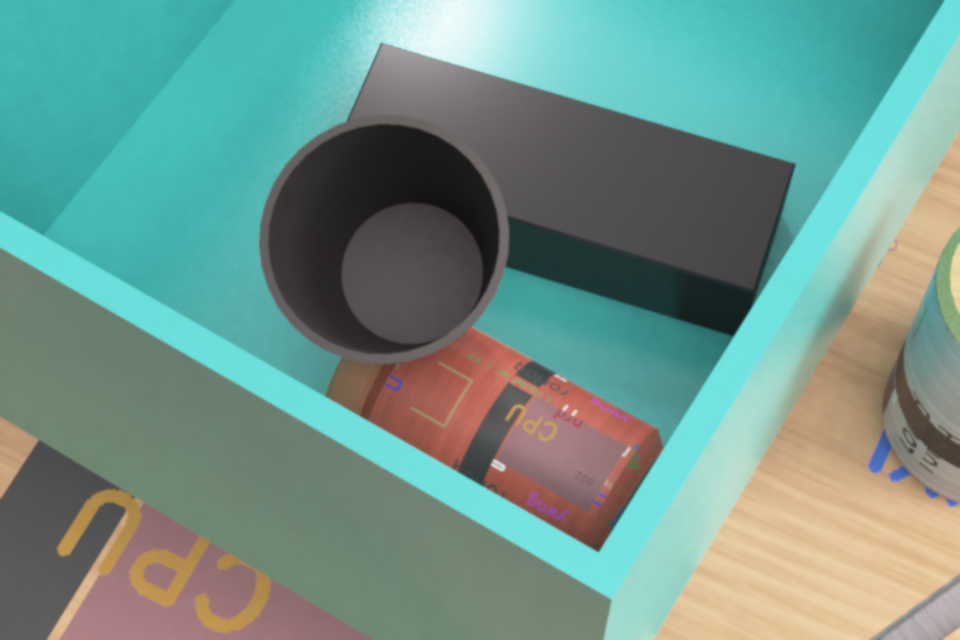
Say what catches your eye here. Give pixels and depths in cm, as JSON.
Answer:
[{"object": "block", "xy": [603, 189], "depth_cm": 81.6}]

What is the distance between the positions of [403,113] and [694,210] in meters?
0.120

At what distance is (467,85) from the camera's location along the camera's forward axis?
83.7 centimetres

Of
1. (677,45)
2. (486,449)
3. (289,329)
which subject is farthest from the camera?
(677,45)

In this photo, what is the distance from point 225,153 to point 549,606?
0.990 feet

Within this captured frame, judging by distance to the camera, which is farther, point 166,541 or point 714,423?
point 166,541

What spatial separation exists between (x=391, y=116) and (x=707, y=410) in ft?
0.472

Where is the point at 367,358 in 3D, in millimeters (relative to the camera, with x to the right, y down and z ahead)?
(-36, 12, 677)

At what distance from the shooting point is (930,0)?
2.977 feet

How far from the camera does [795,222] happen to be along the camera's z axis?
85.6 cm

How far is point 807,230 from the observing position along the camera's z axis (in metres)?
0.662

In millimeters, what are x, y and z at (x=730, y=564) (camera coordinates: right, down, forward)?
(93, 91, 792)

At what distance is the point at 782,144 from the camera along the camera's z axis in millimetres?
873

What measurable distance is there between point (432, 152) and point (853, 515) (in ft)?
0.740

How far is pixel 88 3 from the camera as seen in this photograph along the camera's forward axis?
2.585 ft

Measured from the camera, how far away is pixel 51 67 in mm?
787

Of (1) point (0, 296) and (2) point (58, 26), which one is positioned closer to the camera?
(1) point (0, 296)

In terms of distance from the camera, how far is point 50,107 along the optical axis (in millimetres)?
801
